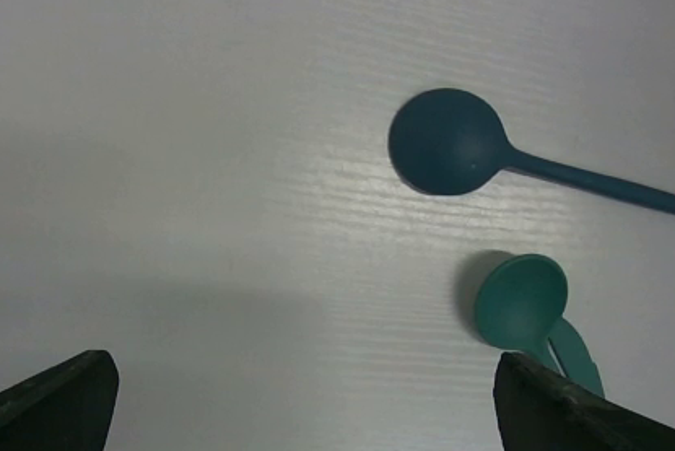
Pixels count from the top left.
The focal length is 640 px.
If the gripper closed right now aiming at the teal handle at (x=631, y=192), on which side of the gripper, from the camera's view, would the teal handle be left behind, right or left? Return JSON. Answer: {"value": "right"}
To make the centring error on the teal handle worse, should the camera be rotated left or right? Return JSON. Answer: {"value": "left"}
